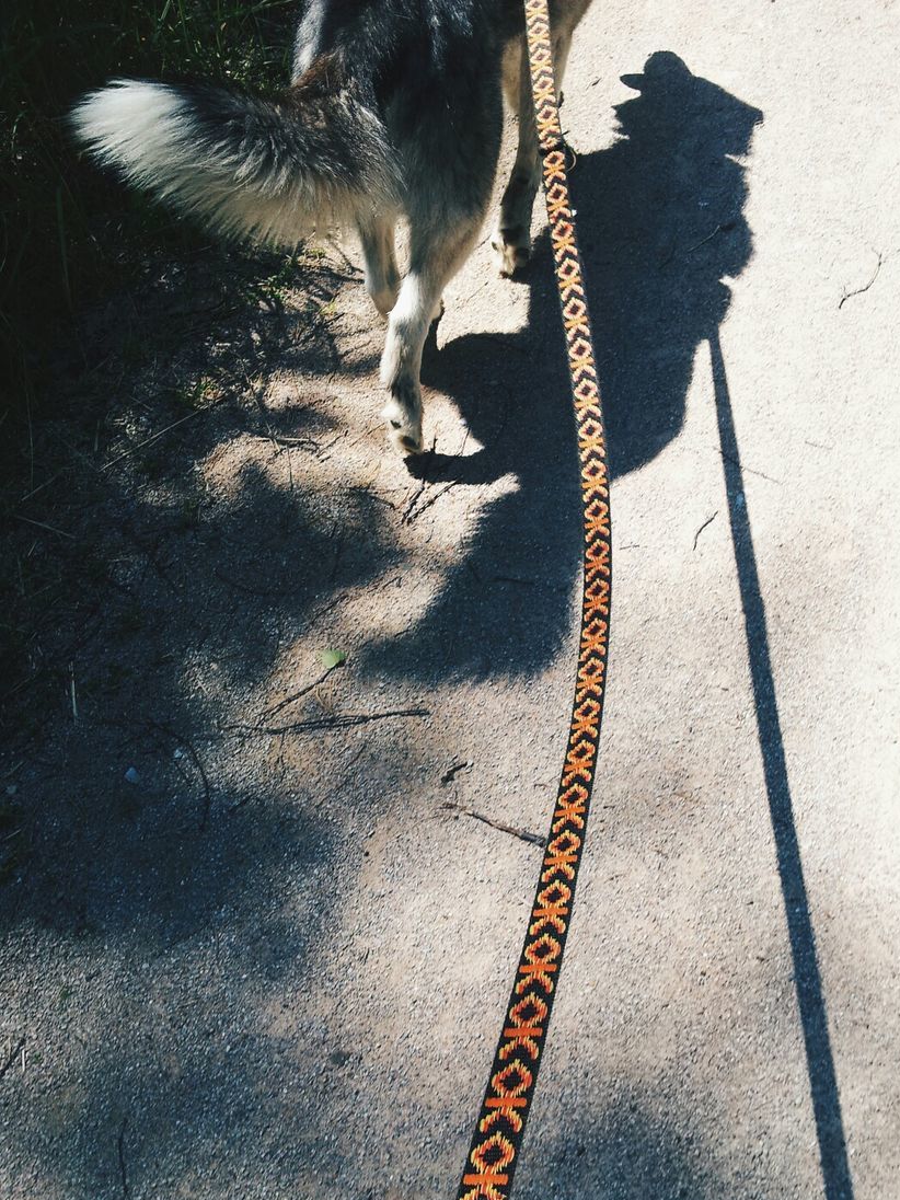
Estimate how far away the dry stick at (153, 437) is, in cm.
357.4
